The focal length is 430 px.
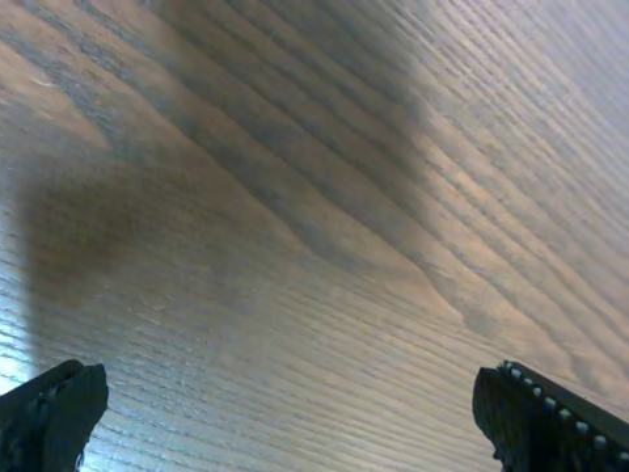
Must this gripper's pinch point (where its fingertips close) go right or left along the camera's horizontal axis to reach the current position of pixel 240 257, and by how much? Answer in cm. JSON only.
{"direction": "left", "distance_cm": 2.1}

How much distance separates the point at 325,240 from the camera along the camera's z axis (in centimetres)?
16.4

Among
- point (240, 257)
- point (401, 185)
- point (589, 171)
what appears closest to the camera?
point (240, 257)

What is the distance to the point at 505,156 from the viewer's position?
0.203 meters

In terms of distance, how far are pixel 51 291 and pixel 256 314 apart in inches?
2.60

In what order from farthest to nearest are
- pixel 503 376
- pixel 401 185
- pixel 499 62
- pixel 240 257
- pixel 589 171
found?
1. pixel 589 171
2. pixel 499 62
3. pixel 401 185
4. pixel 240 257
5. pixel 503 376

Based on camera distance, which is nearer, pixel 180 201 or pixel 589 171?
pixel 180 201

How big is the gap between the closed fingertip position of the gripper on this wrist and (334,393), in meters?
0.080

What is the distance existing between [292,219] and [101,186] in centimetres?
6.6

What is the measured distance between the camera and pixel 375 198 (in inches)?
6.81

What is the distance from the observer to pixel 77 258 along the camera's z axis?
0.128 m

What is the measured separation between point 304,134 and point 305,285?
5.6cm

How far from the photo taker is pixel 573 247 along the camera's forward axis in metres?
0.226

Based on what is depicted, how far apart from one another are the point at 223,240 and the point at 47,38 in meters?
0.081

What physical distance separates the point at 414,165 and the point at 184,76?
0.320 feet

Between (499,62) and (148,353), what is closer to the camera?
(148,353)

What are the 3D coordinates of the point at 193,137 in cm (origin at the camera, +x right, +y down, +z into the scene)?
(-4.1, -3.3, 14.1)

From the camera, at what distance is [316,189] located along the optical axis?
0.530 feet

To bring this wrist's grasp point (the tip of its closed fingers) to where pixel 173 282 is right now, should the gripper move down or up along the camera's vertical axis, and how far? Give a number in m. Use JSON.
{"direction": "up", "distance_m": 0.018}

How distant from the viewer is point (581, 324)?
0.231 m

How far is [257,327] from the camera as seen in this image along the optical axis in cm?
15.3

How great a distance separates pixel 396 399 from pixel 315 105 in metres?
0.125

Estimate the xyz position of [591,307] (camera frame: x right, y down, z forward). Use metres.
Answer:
(0.149, 0.038, 0.235)

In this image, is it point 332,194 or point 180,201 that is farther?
point 332,194

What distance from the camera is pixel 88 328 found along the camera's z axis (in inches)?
5.10

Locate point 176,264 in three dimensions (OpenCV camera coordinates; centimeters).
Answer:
(-4.6, 0.9, 14.0)

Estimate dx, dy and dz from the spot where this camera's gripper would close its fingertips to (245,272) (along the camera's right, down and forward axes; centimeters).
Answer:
(-1.9, -2.1, 5.6)
